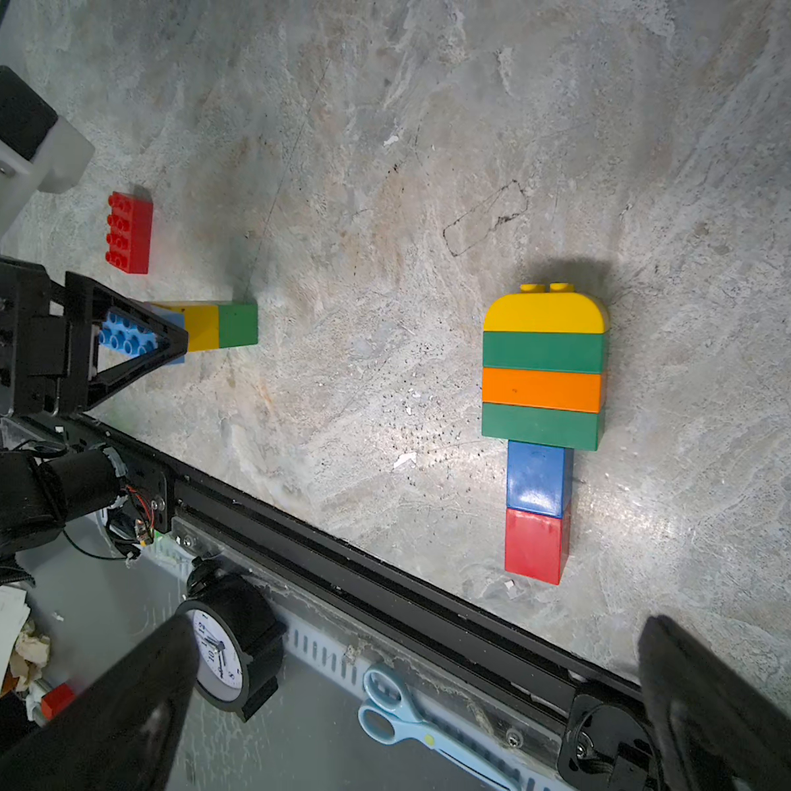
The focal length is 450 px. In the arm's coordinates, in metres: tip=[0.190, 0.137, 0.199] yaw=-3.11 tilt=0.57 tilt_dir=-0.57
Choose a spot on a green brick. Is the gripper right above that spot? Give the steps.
Green brick: pixel (526, 424)
Going straight down, the gripper lands at: (558, 447)
Offset right in the image: about -0.018 m
Offset up in the image: about 0.010 m
Image right, in the arm's axes = (cos(yaw), sin(yaw)) = (cos(-3.11), sin(-3.11)) = (-1.000, -0.032)
Image up, in the arm's axes = (-sin(yaw), cos(yaw)) = (0.032, -1.000)
Move = offset right * image right + offset up * image up = -0.018 * (-1.000, -0.032) + 0.010 * (0.032, -1.000) = (0.018, -0.009) m
Target = tip + move = (0.190, 0.137) + (0.018, -0.009) = (0.208, 0.128) m
Distance to move = sqrt(0.018^2 + (-0.009)^2) = 0.02012 m
Lined up (within 0.02 m)? 0.02012 >= 0.02, so no
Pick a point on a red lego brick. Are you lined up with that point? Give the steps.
Red lego brick: pixel (534, 534)
Going straight down, the gripper lands at: (558, 447)
Offset right in the image: about -0.011 m
Offset up in the image: about -0.051 m
Image right, in the arm's axes = (cos(yaw), sin(yaw)) = (cos(-3.11), sin(-3.11)) = (-1.000, -0.032)
Image up, in the arm's axes = (-sin(yaw), cos(yaw)) = (0.032, -1.000)
Move = offset right * image right + offset up * image up = -0.011 * (-1.000, -0.032) + (-0.051) * (0.032, -1.000) = (0.009, 0.051) m
Target = tip + move = (0.190, 0.137) + (0.009, 0.051) = (0.199, 0.188) m
Distance to move = sqrt(0.009^2 + 0.051^2) = 0.052 m
Lined up (within 0.02 m)? 0.052 >= 0.02, so no
